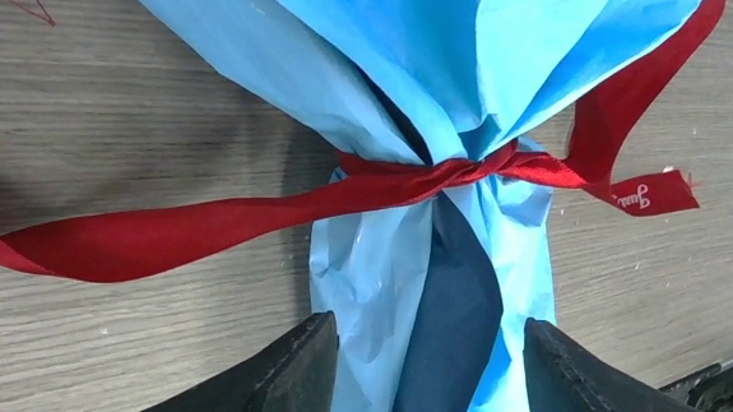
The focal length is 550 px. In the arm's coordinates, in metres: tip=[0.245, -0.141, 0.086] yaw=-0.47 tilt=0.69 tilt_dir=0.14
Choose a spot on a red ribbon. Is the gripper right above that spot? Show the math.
Red ribbon: pixel (116, 246)
Spot straight below the gripper: (369, 272)
Offset right in the image ≈ -0.064 m
Offset up in the image ≈ 0.016 m
Image right, in the arm's axes = (cos(yaw), sin(yaw)) = (cos(-0.47), sin(-0.47)) = (0.892, -0.453)
Image up, in the arm's axes = (-sin(yaw), cos(yaw)) = (0.453, 0.892)
Move = offset right * image right + offset up * image up = -0.064 * (0.892, -0.453) + 0.016 * (0.453, 0.892) = (-0.050, 0.043) m
New position = tip + move = (0.245, -0.141) + (-0.050, 0.043) = (0.195, -0.098) m
Distance to move = sqrt((-0.050)^2 + 0.043^2) = 0.066 m
Lined up (within 0.02 m)? 0.066 >= 0.02, so no
